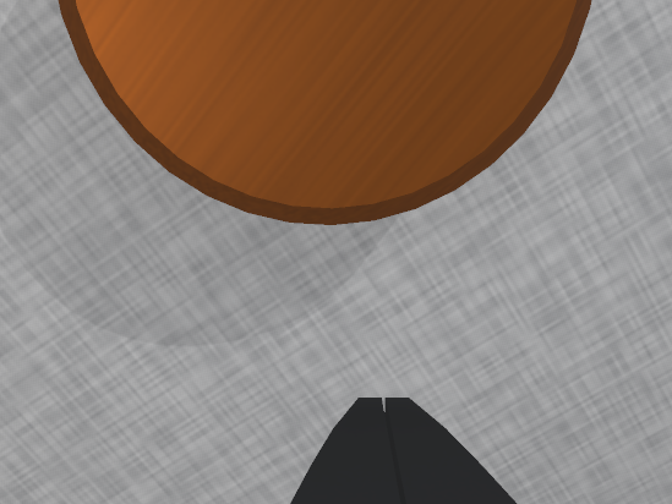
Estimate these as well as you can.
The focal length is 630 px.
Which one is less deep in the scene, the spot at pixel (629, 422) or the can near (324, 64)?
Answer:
can near (324, 64)
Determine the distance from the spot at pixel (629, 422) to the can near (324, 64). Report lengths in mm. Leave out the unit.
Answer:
122
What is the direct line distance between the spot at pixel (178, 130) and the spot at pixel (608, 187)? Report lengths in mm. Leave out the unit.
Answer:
96
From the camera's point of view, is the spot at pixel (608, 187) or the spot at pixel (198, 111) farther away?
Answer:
spot at pixel (608, 187)
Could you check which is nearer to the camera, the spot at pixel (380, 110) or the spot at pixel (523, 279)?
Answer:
spot at pixel (380, 110)
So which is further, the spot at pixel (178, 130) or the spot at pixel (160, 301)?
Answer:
spot at pixel (160, 301)
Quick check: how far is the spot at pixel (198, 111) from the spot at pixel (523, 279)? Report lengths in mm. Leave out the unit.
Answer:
86
